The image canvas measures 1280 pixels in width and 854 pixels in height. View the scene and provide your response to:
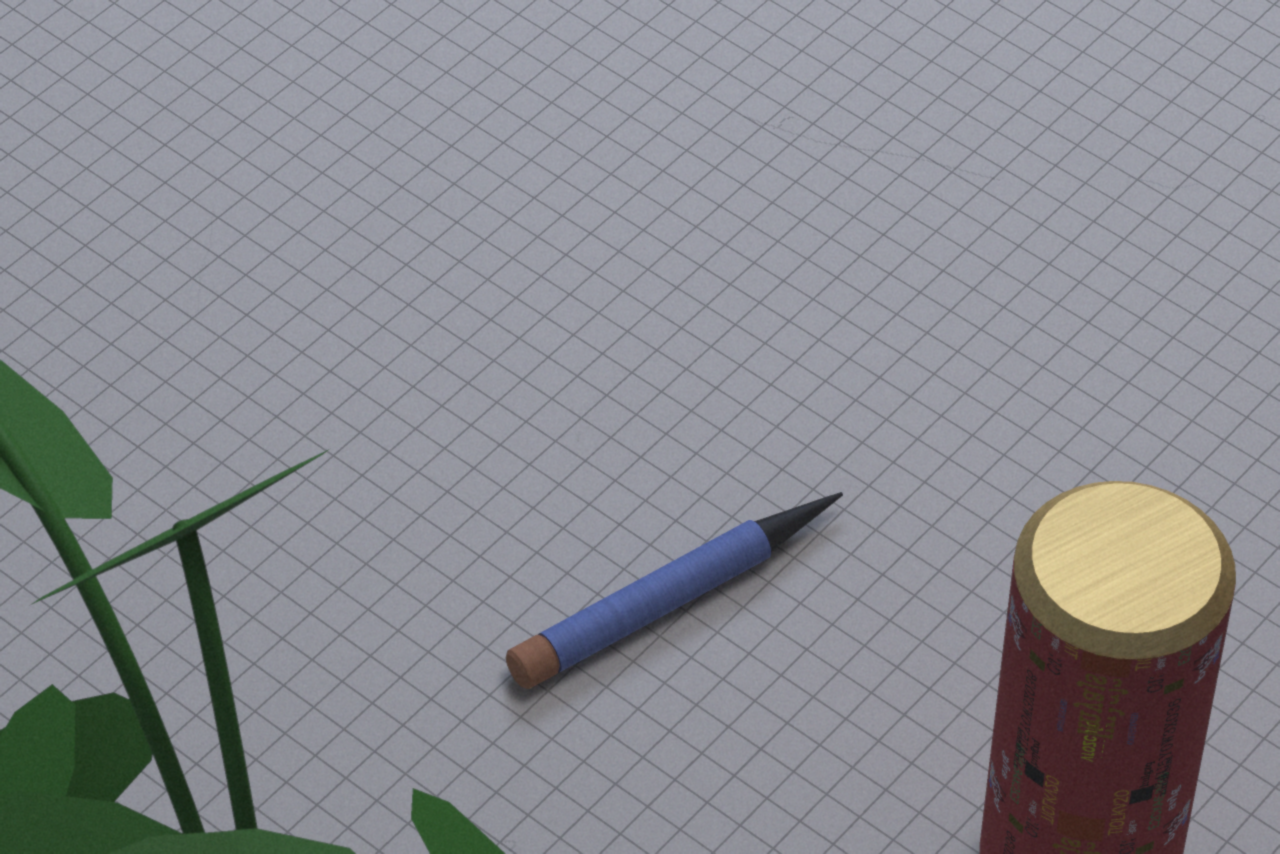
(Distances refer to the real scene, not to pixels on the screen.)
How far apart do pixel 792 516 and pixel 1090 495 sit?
0.168 m

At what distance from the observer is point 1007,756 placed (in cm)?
94.9

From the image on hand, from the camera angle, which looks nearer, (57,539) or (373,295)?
(57,539)

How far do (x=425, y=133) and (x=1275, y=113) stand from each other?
265 mm

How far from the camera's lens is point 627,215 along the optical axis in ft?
3.795

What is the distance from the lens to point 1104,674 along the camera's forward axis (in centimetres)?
89.6

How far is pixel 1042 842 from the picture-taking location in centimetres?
95.8

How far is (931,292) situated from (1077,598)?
0.835ft

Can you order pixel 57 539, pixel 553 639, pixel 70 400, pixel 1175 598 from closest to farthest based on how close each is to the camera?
pixel 57 539 < pixel 1175 598 < pixel 553 639 < pixel 70 400

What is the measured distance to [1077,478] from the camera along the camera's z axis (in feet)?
3.578

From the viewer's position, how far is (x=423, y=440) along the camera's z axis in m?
1.100

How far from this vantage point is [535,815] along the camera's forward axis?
1017 millimetres

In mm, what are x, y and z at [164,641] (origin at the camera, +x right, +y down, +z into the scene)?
(-132, 60, 1054)

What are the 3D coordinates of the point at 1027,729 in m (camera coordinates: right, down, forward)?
(0.095, 0.074, 0.930)

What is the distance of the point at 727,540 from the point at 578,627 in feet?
0.168

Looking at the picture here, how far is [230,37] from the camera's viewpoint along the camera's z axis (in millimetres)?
1206

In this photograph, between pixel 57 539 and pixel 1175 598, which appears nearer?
pixel 57 539
